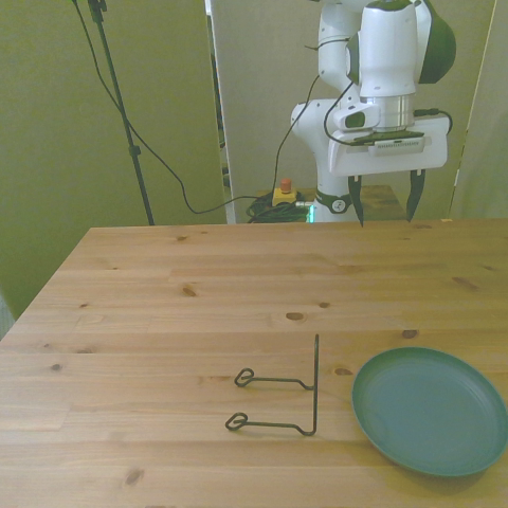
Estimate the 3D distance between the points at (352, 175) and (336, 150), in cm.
5.8
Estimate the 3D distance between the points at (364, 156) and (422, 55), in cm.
18.5
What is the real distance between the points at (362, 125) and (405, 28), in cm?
14.3
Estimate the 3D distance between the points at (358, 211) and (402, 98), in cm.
20.0
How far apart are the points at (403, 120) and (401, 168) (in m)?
0.09
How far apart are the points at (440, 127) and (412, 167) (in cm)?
7.5
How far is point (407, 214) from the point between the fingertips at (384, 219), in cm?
4.2
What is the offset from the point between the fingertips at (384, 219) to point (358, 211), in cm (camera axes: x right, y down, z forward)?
-5.3, -1.4, -2.0
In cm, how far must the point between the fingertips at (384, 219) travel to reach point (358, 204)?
6.4
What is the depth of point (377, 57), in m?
0.60
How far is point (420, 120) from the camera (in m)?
0.68
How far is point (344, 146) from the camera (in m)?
0.68
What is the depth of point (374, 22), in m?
0.59
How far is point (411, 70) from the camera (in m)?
0.61
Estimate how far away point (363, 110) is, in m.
0.64
